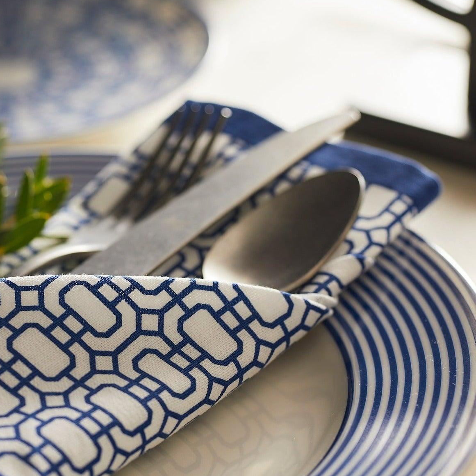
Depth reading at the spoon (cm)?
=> approximately 36.1 cm
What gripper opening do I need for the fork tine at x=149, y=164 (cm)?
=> approximately 0.3 cm
